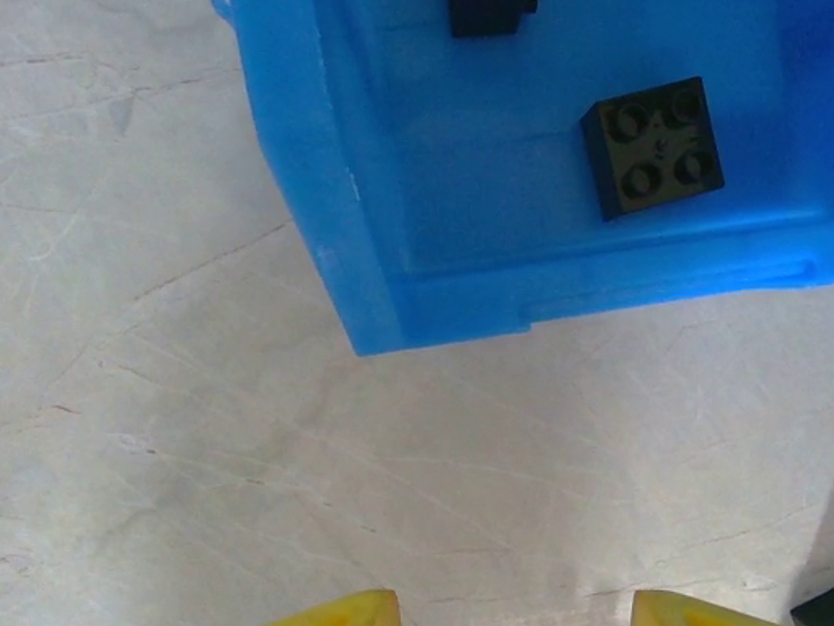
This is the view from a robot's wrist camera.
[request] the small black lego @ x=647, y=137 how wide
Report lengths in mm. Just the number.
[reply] 35
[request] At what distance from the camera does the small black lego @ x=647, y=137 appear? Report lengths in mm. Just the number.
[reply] 182
